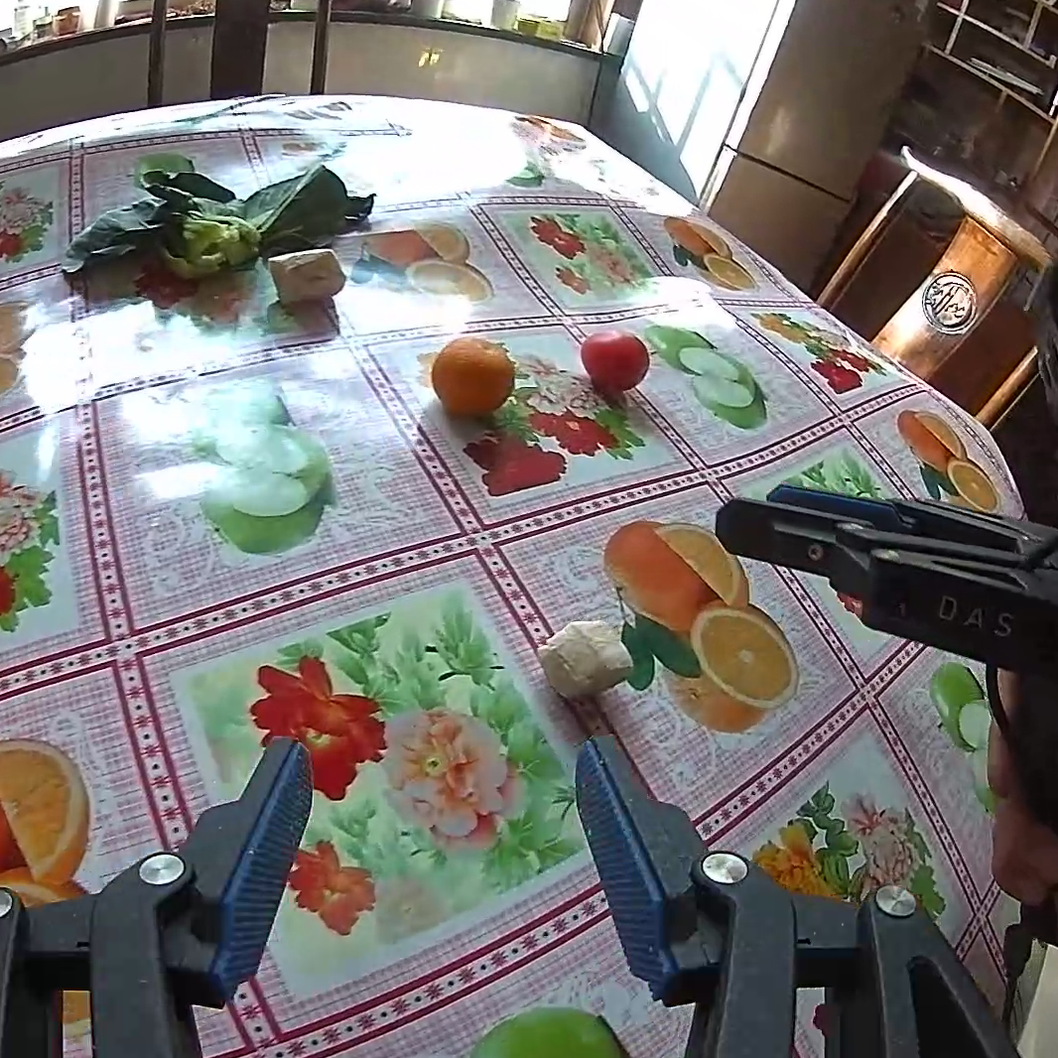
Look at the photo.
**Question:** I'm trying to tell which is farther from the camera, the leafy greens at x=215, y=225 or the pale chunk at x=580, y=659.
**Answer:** the leafy greens

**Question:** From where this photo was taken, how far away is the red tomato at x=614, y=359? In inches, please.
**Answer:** 10.5 in

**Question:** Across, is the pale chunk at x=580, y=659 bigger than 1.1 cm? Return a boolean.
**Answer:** true

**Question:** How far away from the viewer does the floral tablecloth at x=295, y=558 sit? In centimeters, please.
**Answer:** 19.6 cm

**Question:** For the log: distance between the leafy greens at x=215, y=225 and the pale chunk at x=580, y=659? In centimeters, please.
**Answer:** 26.4 cm

